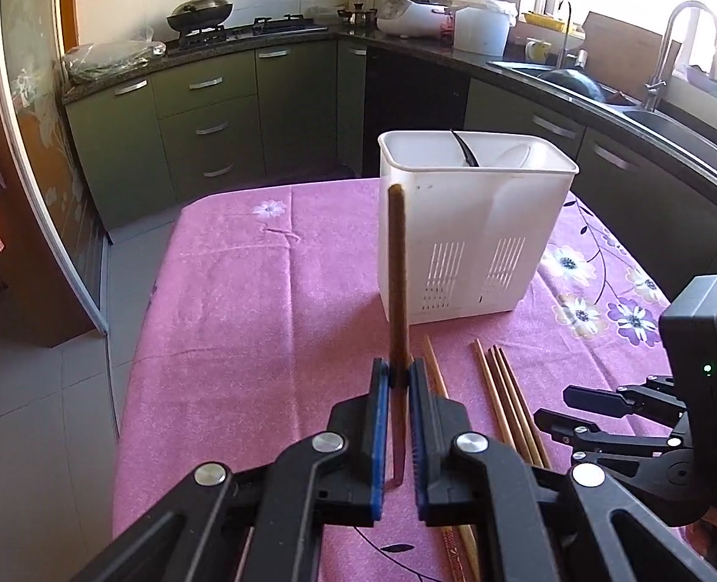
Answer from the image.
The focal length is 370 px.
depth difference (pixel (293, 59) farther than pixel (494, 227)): 46.6 inches
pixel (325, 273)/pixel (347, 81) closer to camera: Pixel (325, 273)
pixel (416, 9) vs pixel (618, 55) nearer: Pixel (618, 55)
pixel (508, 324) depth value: 12.9 inches
